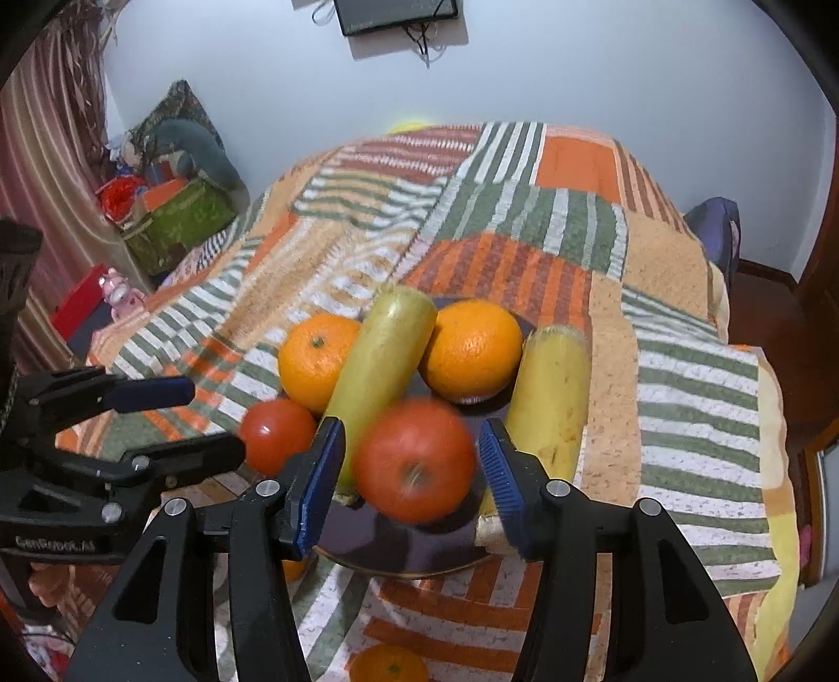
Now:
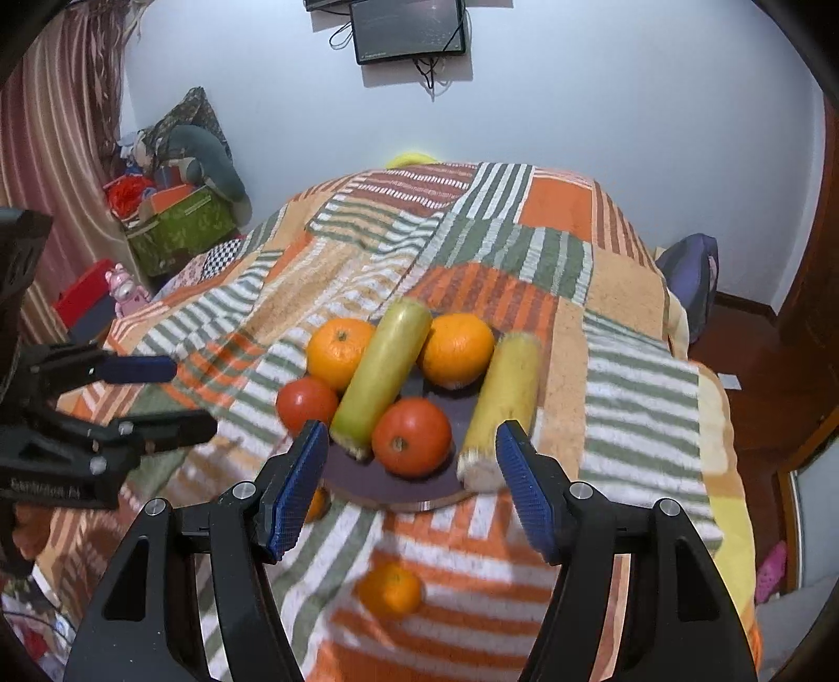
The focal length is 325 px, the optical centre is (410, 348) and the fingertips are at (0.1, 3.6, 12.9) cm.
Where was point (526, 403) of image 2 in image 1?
[574, 428]
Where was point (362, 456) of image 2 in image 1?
[350, 501]
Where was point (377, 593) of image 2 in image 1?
[374, 675]
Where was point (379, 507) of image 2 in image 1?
[373, 574]
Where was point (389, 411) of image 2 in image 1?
[387, 432]
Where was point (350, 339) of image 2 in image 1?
[328, 344]
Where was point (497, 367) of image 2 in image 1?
[531, 376]
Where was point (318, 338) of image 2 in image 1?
[290, 345]
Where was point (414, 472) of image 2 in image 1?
[420, 516]
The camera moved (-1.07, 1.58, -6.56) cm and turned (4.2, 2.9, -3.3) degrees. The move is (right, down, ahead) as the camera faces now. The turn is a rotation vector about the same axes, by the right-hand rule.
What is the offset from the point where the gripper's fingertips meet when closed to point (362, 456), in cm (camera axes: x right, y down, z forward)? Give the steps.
Same point in image 1: (350, 501)
Lens distortion: too large to triangulate
Depth ≈ 20.9 cm
Right of the camera ≈ -3.2 cm
Down from the camera ≈ 7.3 cm
Offset = (right, down, depth) − fingertips = (-3.2, 7.3, 20.9) − (0.1, 3.6, 12.9) = (-3.3, 3.7, 8.0) cm
Between the fingers? no
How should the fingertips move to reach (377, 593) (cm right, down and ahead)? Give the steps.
Same point in image 1: (374, 675)
Lens distortion: too large to triangulate
Depth ≈ 13.3 cm
Right of the camera ≈ -1.7 cm
Down from the camera ≈ 12.7 cm
Offset = (right, down, depth) − fingertips = (-1.7, 12.7, 13.3) − (0.1, 3.6, 12.9) = (-1.8, 9.1, 0.4) cm
Between the fingers? no
